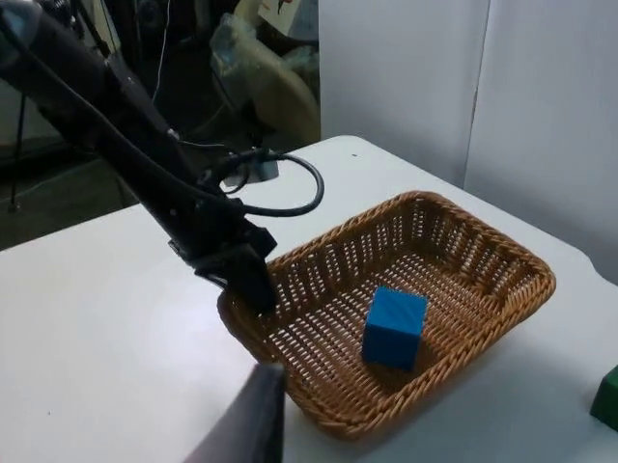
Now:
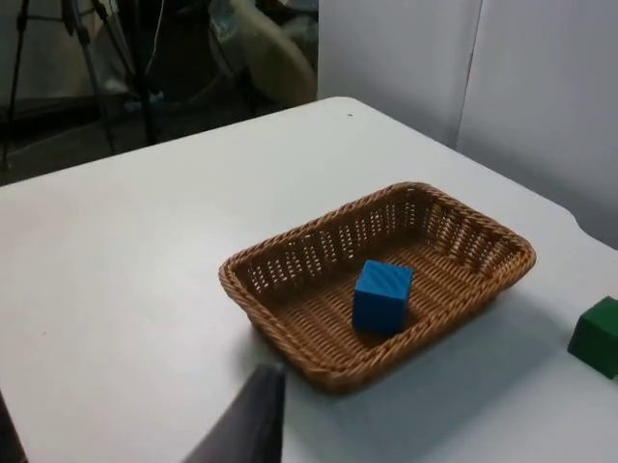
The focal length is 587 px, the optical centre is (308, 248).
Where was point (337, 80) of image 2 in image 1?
[340, 117]
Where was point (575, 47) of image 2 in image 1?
[584, 86]
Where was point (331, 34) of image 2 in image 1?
[332, 72]
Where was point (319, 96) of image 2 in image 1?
[323, 134]
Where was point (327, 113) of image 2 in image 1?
[331, 154]
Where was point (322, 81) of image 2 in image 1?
[324, 118]
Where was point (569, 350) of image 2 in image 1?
[592, 414]
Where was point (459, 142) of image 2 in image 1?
[466, 181]
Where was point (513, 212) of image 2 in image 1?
hidden
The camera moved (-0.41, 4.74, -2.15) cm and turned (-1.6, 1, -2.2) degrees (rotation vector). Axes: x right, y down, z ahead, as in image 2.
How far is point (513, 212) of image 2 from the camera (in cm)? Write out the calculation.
Same point in image 1: hidden, so can't triangulate
Estimated depth ≈ 80.3 cm
